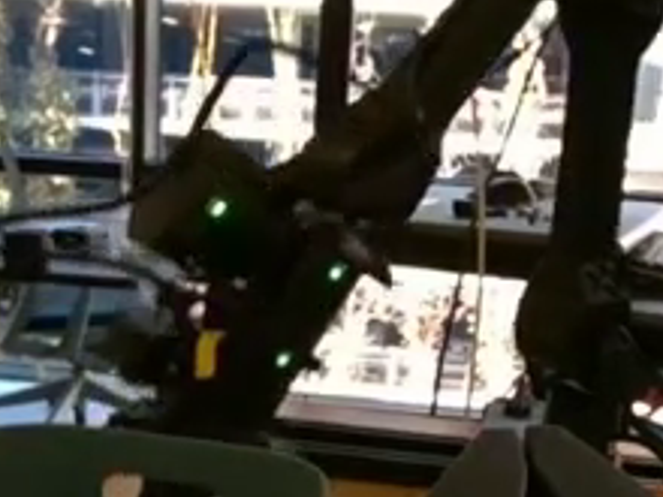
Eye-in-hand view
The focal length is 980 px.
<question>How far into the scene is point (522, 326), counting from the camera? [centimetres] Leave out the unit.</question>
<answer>74</answer>
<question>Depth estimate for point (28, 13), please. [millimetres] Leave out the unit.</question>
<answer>3489</answer>
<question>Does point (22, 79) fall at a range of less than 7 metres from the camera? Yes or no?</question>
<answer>Yes</answer>
